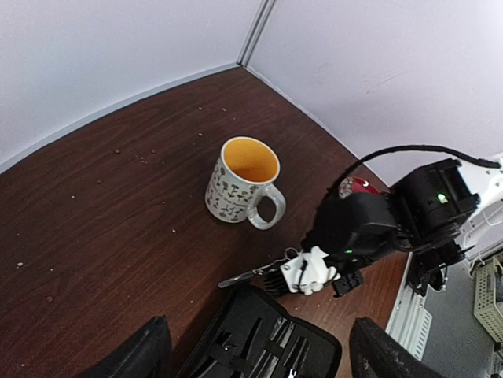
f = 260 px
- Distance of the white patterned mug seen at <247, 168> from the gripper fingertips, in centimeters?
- 34.2cm
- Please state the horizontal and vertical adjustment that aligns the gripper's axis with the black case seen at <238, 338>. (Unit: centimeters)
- 2.9cm left, then 21.8cm down
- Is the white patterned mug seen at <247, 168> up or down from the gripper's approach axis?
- down
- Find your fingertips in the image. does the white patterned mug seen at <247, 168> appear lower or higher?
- higher
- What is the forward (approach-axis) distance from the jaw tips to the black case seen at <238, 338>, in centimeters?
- 15.1cm
